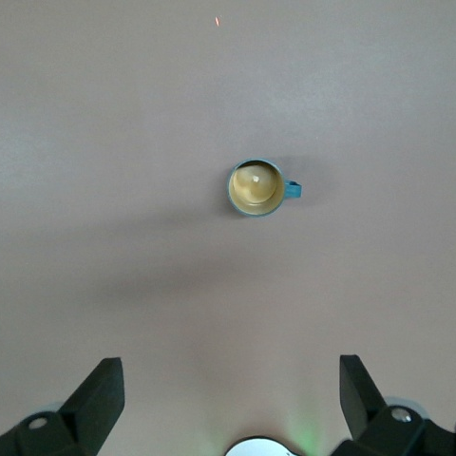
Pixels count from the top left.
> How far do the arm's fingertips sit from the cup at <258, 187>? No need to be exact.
0.45 m
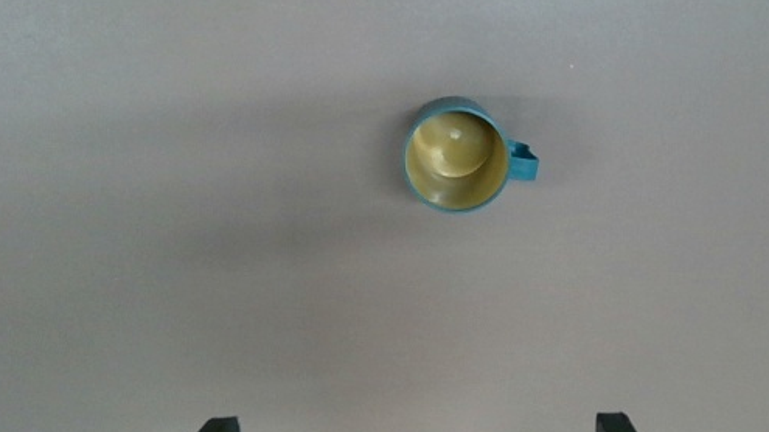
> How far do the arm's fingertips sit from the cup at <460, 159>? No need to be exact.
0.39 m
